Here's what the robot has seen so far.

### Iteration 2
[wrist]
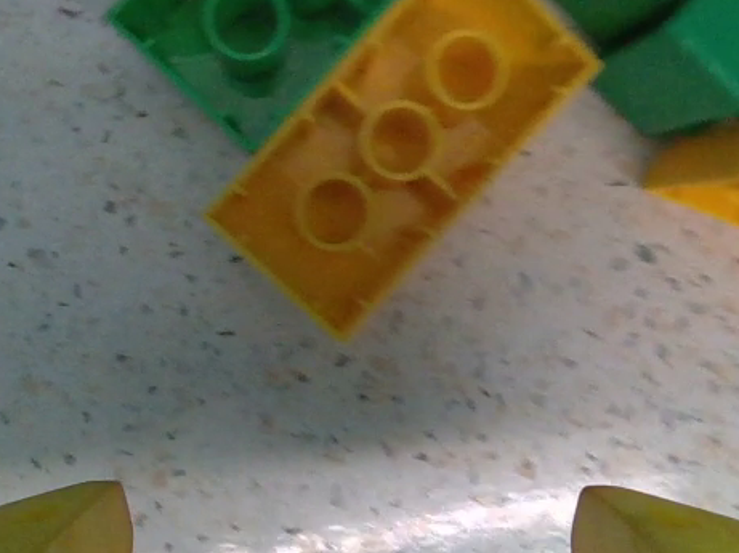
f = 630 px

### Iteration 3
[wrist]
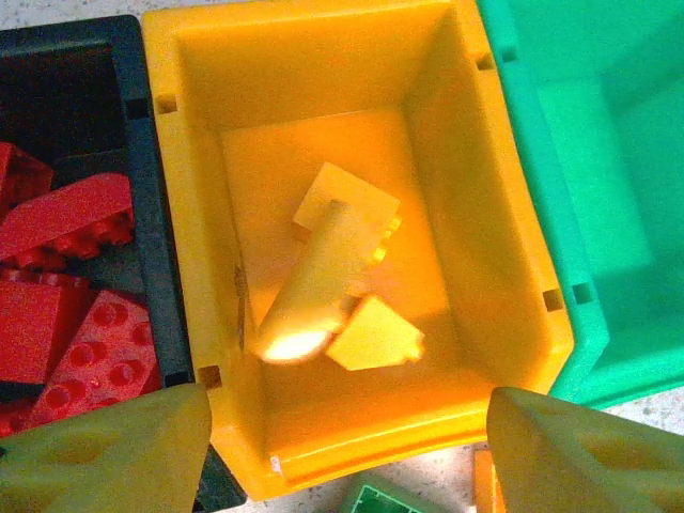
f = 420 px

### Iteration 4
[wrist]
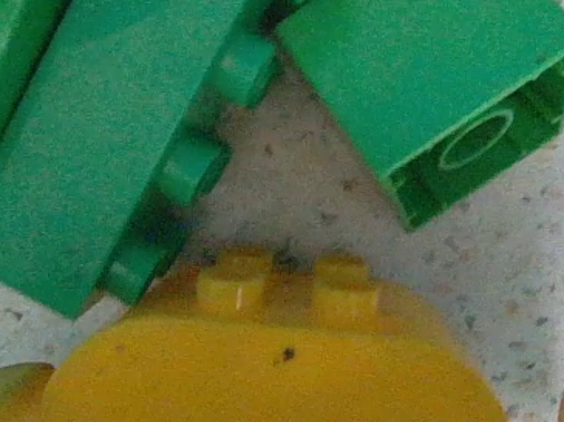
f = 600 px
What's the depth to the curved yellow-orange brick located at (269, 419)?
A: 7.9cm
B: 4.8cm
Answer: A
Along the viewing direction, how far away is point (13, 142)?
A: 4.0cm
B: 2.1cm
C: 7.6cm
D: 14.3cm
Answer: C
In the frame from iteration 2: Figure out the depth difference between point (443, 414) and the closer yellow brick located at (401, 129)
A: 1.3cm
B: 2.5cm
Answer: B
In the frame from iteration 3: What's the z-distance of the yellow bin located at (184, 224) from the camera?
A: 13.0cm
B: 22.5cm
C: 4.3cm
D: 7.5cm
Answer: A
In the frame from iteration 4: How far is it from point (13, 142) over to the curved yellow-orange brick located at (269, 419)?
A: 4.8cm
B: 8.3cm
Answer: A
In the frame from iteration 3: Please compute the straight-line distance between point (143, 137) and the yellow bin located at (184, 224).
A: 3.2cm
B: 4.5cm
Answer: A
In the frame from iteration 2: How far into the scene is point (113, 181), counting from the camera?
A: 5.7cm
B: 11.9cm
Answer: B
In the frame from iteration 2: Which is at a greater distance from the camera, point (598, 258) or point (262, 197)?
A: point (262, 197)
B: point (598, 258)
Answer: B
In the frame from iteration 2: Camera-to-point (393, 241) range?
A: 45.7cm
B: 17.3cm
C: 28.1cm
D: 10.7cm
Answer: D
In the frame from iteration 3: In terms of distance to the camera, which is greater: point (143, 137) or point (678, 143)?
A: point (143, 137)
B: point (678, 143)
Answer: B
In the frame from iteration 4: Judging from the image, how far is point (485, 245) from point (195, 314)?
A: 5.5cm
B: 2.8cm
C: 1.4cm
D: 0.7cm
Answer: A
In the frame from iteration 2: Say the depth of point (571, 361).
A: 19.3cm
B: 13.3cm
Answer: B
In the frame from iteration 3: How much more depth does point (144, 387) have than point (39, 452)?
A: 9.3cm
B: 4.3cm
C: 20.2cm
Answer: A
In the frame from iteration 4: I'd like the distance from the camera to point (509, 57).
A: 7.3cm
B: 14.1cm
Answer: A
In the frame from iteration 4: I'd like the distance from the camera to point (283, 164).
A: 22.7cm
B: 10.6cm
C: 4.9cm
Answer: B
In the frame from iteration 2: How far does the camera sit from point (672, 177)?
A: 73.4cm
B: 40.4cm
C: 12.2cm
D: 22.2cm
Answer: C
